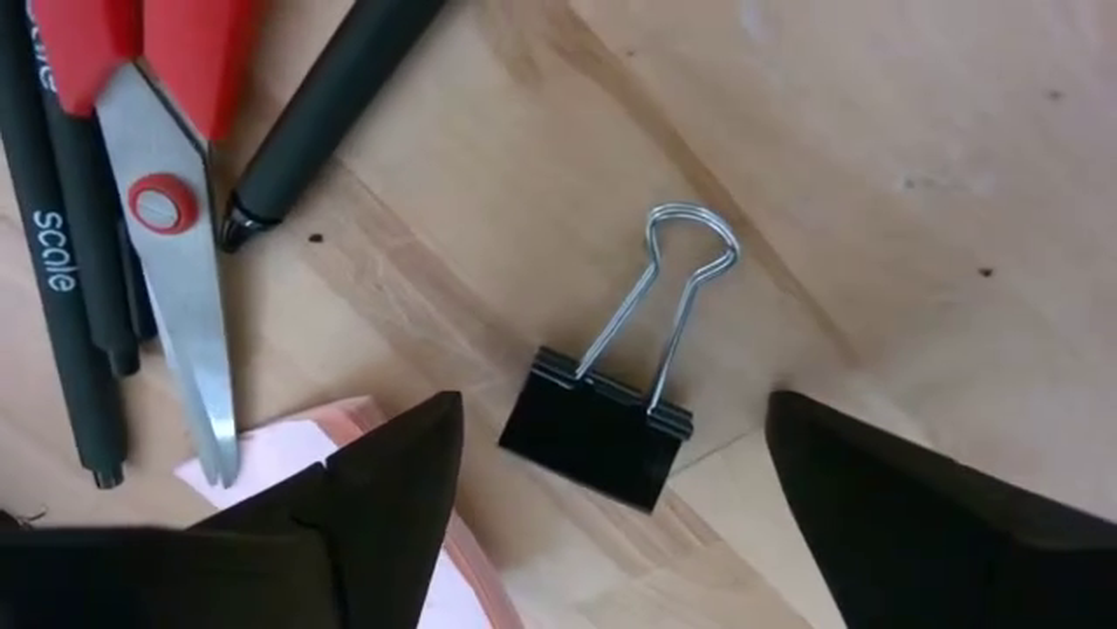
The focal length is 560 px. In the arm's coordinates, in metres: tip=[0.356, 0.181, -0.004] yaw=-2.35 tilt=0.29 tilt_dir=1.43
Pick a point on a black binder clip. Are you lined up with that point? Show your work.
Black binder clip: at (599, 425)
Spot straight below the gripper: (615, 411)
Gap right in the image ≈ -0.001 m
Gap up in the image ≈ 0.003 m
Image right, in the arm's axes = (cos(yaw), sin(yaw)) = (cos(-2.35), sin(-2.35)) = (-0.703, -0.711)
Image up, in the arm's axes = (-sin(yaw), cos(yaw)) = (0.711, -0.703)
Move = gap right * image right + gap up * image up = -0.001 * (-0.703, -0.711) + 0.003 * (0.711, -0.703) = (0.003, -0.001) m
Target = tip + move = (0.356, 0.181) + (0.003, -0.001) = (0.359, 0.180) m
Distance to move = sqrt(0.003^2 + (-0.001)^2) = 0.003 m
Lined up (within 0.02 m)? 0.003 < 0.02, so yes
